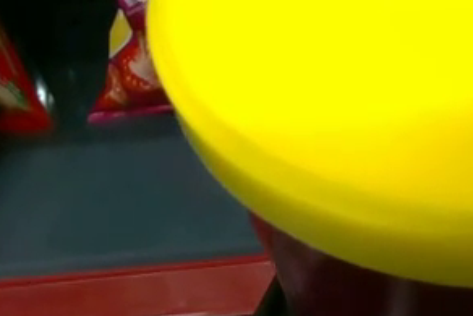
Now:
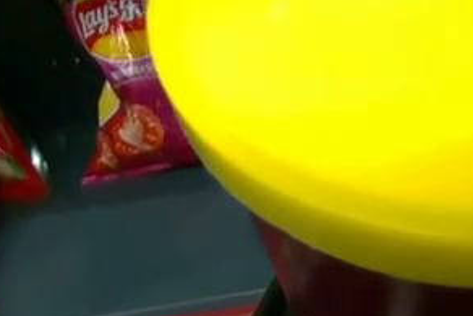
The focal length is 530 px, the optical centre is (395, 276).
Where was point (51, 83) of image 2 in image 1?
[62, 13]
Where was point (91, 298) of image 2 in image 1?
[90, 237]
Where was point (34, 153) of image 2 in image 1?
[40, 84]
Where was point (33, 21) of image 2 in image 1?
out of view
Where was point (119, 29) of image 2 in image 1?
out of view
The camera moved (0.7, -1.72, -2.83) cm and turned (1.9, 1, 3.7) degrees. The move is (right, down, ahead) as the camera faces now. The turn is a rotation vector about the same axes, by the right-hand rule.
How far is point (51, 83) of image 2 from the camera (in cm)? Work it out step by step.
Match in image 1: (62, 13)
Lens distortion: too large to triangulate
Depth ~ 51.1 cm
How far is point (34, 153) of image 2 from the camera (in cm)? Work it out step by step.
Match in image 1: (40, 84)
Lens distortion: small
Corrected for the turn = (40, 84) rotated by (-1.9, -1, -3.7) degrees = (19, 125)
Disparity in y = 125 - 153 = -28 px
Pixels from centre = 125 - 276 = -151 px
Depth = (focal length * move down - pixels from centre * move ahead) / disparity = (530 * (-1.72) - (-151) * (-2.83)) / (-28) = (-911.6 - 427.33) / (-28) = -1338.93 / (-28) = 47.8 cm
